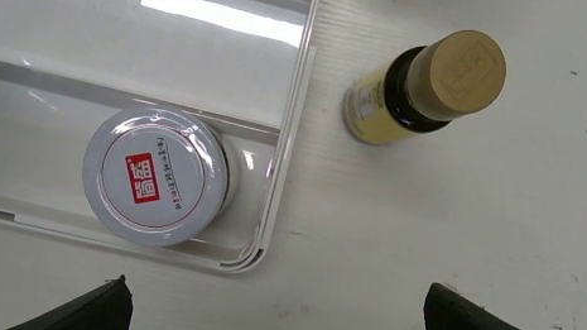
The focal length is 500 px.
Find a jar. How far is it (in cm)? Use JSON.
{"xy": [160, 173], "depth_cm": 21.2}
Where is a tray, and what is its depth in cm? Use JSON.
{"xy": [71, 29], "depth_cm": 29.1}
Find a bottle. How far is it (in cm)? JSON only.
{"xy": [446, 80], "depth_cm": 16.8}
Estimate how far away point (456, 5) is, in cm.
30.8
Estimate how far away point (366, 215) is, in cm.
32.7
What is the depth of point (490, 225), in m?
0.333
